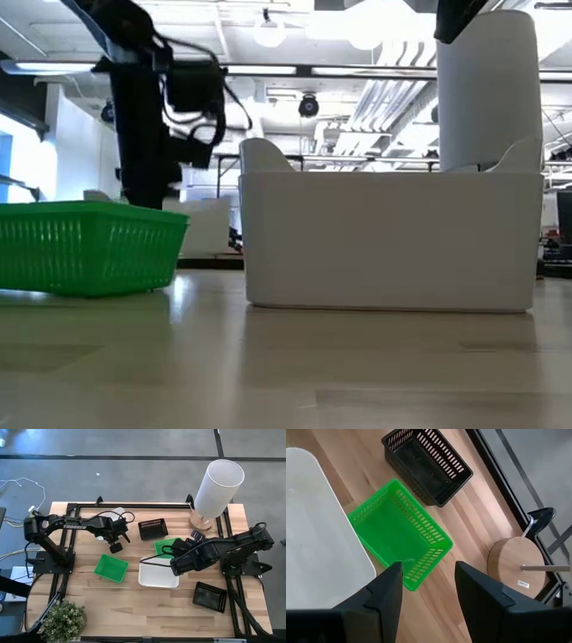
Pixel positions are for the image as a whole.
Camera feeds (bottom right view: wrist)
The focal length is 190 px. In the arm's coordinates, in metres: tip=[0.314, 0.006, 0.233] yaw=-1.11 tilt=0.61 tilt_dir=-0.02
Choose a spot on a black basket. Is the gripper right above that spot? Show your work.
Black basket: at (427, 464)
Spot straight below the gripper: (375, 569)
Error right in the image ≈ 0.100 m
Error up in the image ≈ 0.221 m
Image right, in the arm's axes = (cos(yaw), sin(yaw)) = (cos(-1.11), sin(-1.11)) = (0.445, -0.896)
Image up, in the arm's axes = (-sin(yaw), cos(yaw)) = (0.896, 0.445)
Move = error right × image right + error up × image up = 0.100 × (0.445, -0.896) + 0.221 × (0.896, 0.445) = (0.243, 0.009) m
New position = tip + move = (0.314, 0.006) + (0.243, 0.009) = (0.557, 0.015) m
Distance to move = √(0.243² + 0.009²) = 0.243 m
Lined up (within 0.02 m)? 0.243 ≥ 0.02, so no
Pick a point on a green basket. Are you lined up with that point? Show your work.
Green basket: at (397, 533)
Spot straight below the gripper: (375, 569)
Error right in the image ≈ 0.037 m
Error up in the image ≈ 0.069 m
Image right, in the arm's axes = (cos(yaw), sin(yaw)) = (cos(-1.11), sin(-1.11)) = (0.445, -0.896)
Image up, in the arm's axes = (-sin(yaw), cos(yaw)) = (0.896, 0.445)
Move = error right × image right + error up × image up = 0.037 × (0.445, -0.896) + 0.069 × (0.896, 0.445) = (0.078, -0.002) m
New position = tip + move = (0.314, 0.006) + (0.078, -0.002) = (0.392, 0.004) m
Distance to move = √(0.078² + (-0.002)²) = 0.078 m
Lined up (within 0.02 m)? 0.078 ≥ 0.02, so no
